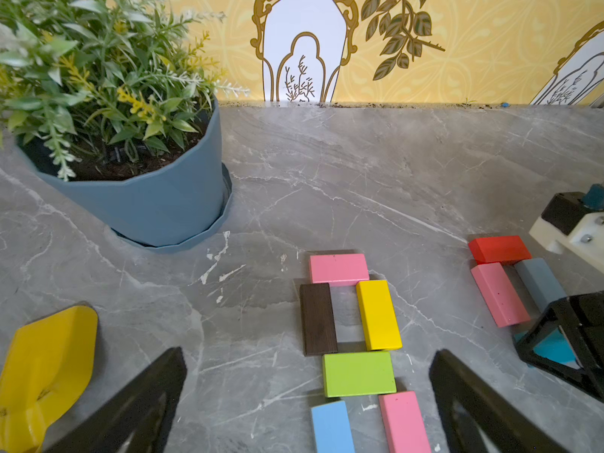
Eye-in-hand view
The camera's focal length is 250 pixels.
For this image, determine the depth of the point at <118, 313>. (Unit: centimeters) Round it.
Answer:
That's 24 centimeters.
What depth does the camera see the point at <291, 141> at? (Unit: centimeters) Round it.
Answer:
Close to 37 centimeters.
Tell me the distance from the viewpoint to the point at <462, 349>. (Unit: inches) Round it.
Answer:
Looks like 10 inches.
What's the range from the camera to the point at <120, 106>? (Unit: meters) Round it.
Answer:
0.17 meters.
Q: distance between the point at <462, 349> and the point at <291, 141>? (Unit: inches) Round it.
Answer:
It's about 12 inches.
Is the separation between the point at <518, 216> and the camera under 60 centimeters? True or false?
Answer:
true
